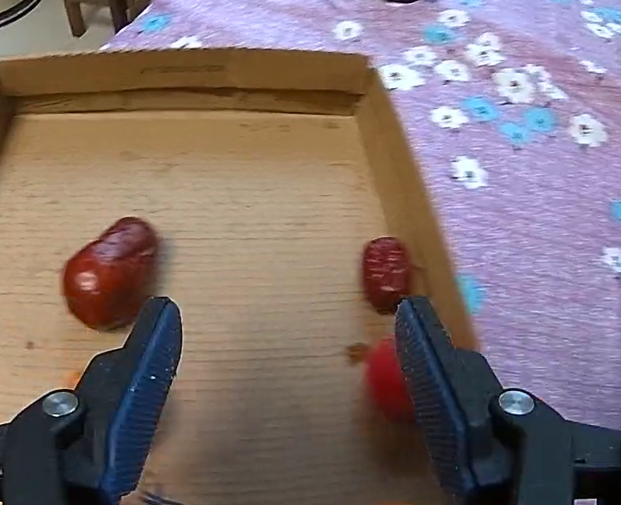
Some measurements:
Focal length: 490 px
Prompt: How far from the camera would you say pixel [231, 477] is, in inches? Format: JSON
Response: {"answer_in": 6.4}

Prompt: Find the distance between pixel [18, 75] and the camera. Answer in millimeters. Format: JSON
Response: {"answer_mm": 207}

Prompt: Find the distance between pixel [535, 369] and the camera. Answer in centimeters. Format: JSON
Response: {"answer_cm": 20.1}

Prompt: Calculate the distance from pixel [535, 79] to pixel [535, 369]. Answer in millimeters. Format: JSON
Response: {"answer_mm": 192}

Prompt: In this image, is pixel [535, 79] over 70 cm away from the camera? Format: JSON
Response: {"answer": false}

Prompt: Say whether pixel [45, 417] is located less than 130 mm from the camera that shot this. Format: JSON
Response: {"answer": true}

